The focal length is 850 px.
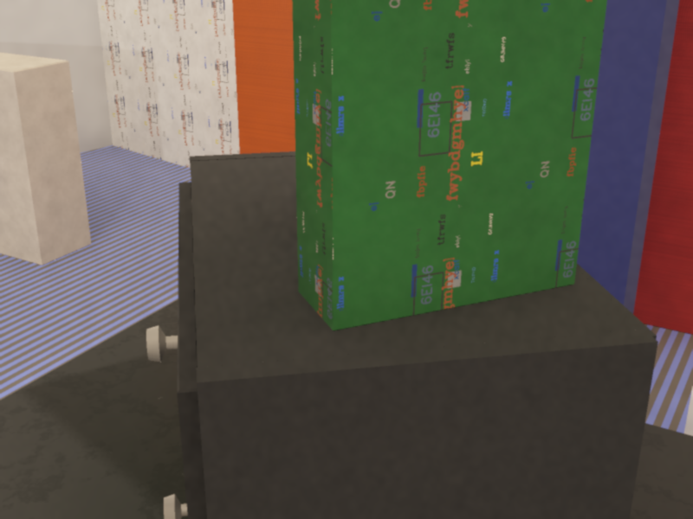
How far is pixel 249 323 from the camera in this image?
0.50 m

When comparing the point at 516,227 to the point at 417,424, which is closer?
the point at 417,424

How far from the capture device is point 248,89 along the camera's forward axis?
218.3 cm

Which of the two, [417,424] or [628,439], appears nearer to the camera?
[417,424]

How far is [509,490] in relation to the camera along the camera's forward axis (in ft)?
1.63

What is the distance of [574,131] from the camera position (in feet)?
1.65

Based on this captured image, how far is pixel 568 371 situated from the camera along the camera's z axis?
1.547 feet

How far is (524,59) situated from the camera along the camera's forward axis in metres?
0.47

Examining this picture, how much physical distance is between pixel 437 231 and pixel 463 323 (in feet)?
0.18

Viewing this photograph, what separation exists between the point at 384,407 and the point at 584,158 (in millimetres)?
195

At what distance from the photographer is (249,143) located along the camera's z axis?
7.344 feet

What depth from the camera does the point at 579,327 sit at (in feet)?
1.61

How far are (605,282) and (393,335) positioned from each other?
6.121ft

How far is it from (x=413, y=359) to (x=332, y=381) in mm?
46

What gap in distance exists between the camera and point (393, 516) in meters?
0.49

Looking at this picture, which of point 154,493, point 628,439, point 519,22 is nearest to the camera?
point 519,22

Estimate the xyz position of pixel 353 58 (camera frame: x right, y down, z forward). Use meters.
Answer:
(0.004, -0.102, 0.431)

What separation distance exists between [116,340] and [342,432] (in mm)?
791

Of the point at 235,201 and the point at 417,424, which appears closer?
the point at 417,424

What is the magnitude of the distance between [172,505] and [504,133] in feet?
1.40

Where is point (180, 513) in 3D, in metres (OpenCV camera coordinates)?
(-0.139, 0.213, 0.713)

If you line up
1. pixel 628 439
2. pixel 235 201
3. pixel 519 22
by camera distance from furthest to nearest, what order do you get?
pixel 235 201 > pixel 628 439 > pixel 519 22

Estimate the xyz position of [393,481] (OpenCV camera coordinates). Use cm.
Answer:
(2.7, 12.5, 47.9)
